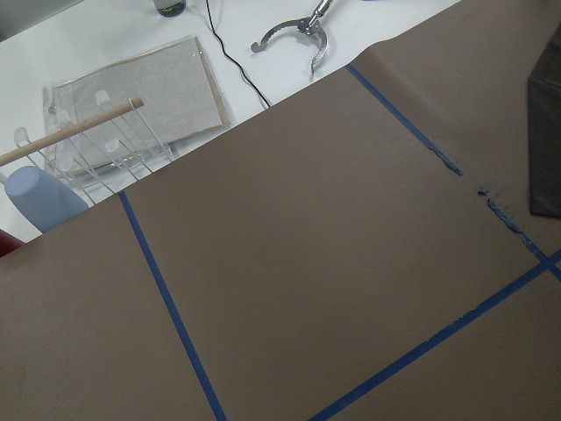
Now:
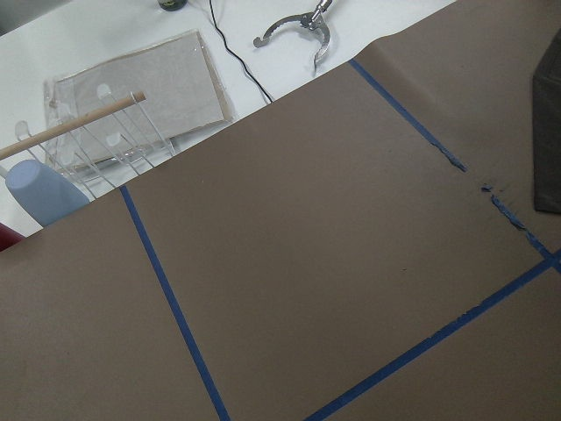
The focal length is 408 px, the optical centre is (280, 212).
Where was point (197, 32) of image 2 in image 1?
[195, 37]
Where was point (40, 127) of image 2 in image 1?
[39, 133]
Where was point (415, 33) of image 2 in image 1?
[412, 38]
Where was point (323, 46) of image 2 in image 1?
[320, 50]
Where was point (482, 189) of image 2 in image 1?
[478, 192]
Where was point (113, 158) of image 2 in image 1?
[112, 163]
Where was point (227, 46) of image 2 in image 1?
[225, 52]
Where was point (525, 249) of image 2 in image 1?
[521, 252]
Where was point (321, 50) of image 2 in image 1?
[318, 55]
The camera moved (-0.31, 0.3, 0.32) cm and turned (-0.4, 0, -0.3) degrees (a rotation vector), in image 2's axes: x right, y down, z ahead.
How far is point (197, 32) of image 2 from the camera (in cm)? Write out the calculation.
Match in image 1: (195, 37)
Lens distortion: small
Corrected for the turn = (195, 37) rotated by (0.4, 0, 0.3) degrees = (196, 33)
Disparity in x = 196 − 197 = -1 px, too small to triangulate
Estimated depth ≈ 87.2 cm
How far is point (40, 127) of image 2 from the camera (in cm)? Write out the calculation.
Match in image 1: (39, 133)
Lens distortion: small
Corrected for the turn = (39, 133) rotated by (0.4, 0, 0.3) degrees = (39, 129)
Disparity in y = 129 − 127 = 2 px, too small to triangulate
Estimated depth ≈ 81.5 cm
